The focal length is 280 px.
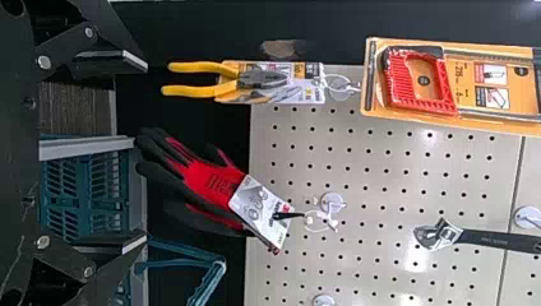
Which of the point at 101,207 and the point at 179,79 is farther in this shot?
the point at 179,79

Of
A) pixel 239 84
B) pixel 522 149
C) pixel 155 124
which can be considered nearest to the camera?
pixel 239 84

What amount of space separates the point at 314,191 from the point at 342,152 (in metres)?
0.076

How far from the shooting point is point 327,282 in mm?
451

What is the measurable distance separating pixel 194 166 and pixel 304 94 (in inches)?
6.42

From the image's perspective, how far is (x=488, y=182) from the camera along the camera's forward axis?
0.403 m

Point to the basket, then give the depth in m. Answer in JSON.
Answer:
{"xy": [87, 191], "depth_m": 0.355}

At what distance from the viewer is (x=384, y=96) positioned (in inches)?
12.85

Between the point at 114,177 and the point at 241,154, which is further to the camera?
the point at 241,154

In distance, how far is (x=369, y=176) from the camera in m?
0.426

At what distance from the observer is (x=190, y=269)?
1.676 ft

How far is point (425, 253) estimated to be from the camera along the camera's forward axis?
0.427m

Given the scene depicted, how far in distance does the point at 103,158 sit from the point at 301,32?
35.0 centimetres

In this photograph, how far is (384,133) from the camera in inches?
16.41

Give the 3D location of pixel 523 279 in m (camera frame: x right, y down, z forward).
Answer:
(0.382, 0.194, 0.415)

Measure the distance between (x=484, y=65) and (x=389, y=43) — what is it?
4.41 inches

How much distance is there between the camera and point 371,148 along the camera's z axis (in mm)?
421

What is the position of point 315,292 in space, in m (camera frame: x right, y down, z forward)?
(0.074, 0.233, 0.455)
